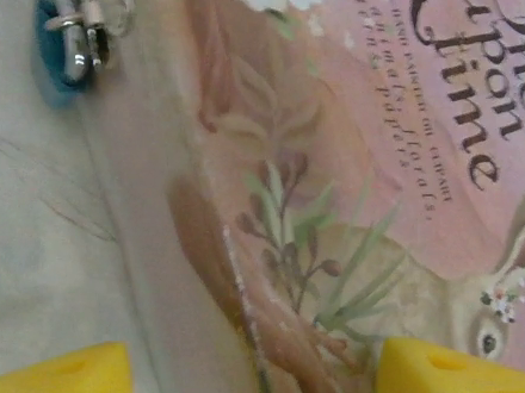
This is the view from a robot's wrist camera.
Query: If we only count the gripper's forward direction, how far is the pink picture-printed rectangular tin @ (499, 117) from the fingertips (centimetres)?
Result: Around 5.1 cm to go.
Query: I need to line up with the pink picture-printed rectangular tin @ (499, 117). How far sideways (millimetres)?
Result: I'd say 66 mm to the right.
